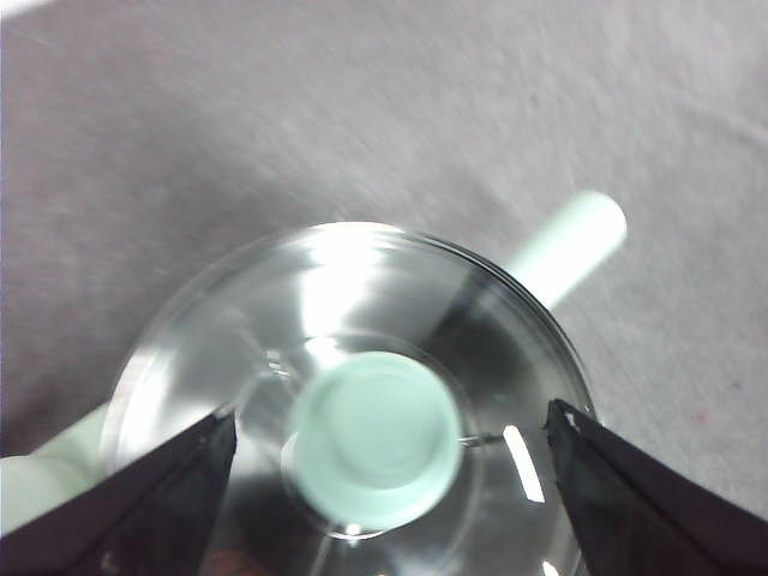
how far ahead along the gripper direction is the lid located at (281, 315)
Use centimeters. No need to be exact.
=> 7cm from the fingertips.
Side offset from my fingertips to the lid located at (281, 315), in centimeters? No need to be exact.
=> 4cm left, roughly.
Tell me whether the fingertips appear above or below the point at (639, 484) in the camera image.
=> In the camera image, the fingertips are above the point at (639, 484).
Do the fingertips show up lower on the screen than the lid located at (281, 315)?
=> Yes.
